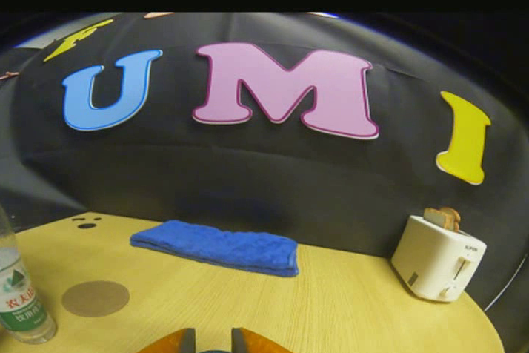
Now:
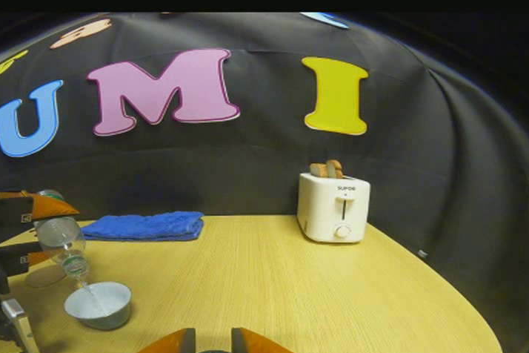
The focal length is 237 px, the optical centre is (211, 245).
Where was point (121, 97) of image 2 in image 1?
[240, 81]
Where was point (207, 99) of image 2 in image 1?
[346, 108]
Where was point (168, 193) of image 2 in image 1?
[272, 209]
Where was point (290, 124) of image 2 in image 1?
[422, 159]
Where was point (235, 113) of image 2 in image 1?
[374, 133]
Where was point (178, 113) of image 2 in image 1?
[308, 117]
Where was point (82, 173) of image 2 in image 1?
[168, 163]
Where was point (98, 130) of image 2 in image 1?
[199, 114]
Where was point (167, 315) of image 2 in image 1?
out of view
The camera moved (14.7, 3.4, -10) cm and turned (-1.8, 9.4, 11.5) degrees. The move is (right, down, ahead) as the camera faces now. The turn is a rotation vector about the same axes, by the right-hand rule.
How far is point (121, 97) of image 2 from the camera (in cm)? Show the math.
In image 1: (240, 81)
Lens distortion: too large to triangulate
Estimated depth ≈ 45.8 cm
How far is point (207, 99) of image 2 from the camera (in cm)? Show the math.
In image 1: (346, 108)
Lens distortion: too large to triangulate
Estimated depth ≈ 46.2 cm
